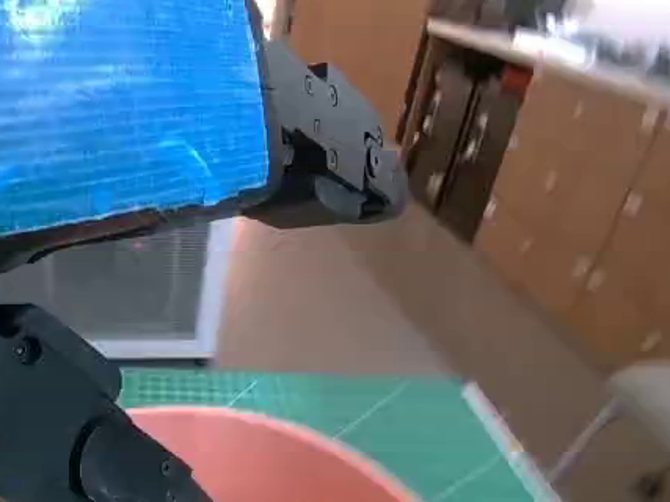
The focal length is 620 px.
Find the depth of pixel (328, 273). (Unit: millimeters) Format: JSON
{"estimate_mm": 2213}
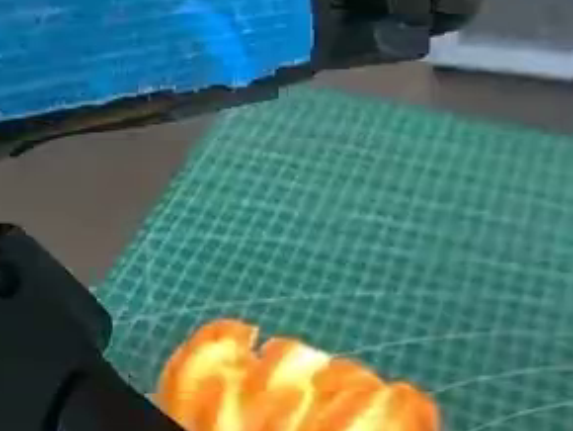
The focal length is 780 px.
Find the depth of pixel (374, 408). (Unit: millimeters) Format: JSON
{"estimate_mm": 295}
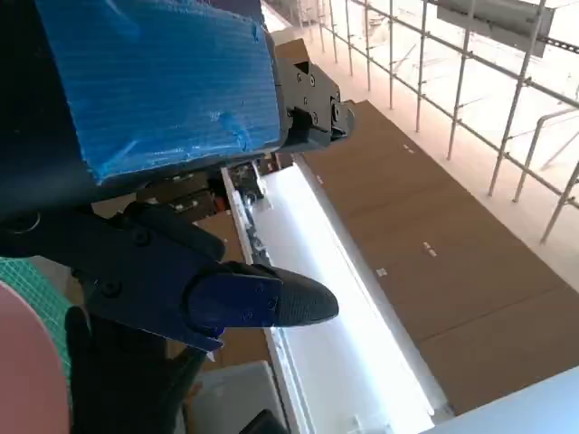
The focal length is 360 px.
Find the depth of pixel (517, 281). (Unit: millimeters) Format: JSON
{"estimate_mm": 2087}
